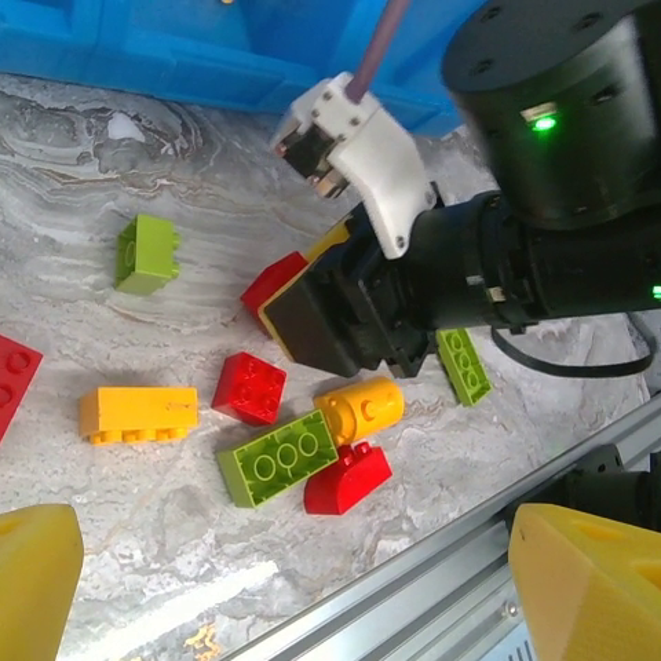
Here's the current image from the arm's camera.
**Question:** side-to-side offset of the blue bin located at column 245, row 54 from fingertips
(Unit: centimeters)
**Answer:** 2.8 to the left

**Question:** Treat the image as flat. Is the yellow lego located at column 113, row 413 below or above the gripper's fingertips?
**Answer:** above

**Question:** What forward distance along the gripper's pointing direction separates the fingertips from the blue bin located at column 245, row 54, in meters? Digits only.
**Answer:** 0.270

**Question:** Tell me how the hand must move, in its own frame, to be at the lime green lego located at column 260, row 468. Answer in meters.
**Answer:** 0.018 to the left, then 0.122 down, then 0.163 forward

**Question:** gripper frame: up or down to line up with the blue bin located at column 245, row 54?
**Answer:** up

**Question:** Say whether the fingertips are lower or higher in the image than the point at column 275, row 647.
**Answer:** higher

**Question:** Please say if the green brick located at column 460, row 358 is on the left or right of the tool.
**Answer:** right

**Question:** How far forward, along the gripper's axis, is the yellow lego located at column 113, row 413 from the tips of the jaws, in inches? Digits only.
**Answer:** 5.0

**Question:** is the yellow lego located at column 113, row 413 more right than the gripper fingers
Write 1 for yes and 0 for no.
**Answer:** 0

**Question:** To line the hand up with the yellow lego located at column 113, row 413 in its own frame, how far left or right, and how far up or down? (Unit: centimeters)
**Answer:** 7.9 to the left, then 6.3 down

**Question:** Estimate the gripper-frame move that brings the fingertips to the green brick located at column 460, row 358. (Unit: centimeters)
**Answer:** 12.9 to the right, then 12.8 down, then 30.1 forward

